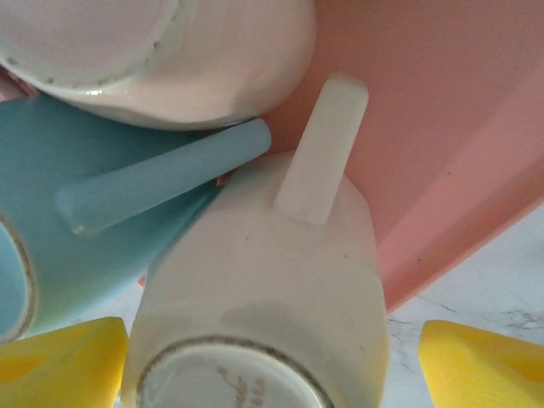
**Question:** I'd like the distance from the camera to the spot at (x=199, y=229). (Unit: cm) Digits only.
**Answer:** 8.7

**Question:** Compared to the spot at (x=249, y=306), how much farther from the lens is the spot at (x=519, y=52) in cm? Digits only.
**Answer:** 6.7

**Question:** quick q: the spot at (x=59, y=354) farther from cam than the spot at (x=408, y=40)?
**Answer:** no

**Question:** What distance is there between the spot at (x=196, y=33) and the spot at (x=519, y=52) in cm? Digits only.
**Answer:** 14.1

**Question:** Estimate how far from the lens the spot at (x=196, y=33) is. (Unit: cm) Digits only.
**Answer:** 6.0

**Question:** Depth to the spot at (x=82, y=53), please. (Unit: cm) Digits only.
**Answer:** 6.1

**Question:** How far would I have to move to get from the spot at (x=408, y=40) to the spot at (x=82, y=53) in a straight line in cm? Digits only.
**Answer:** 12.9

